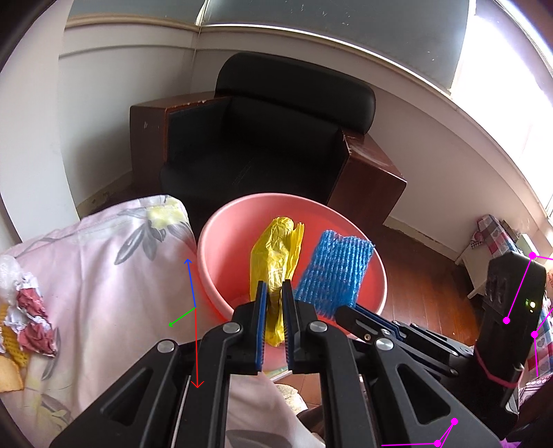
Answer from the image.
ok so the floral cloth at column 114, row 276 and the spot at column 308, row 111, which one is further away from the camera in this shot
the spot at column 308, row 111
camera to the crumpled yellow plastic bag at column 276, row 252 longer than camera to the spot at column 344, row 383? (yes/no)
yes
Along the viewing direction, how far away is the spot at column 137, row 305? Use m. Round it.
0.17 m
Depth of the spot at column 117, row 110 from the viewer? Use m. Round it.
0.71 m
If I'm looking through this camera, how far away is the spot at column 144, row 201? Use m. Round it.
0.26 m
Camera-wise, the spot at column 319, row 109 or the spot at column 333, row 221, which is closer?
the spot at column 333, row 221
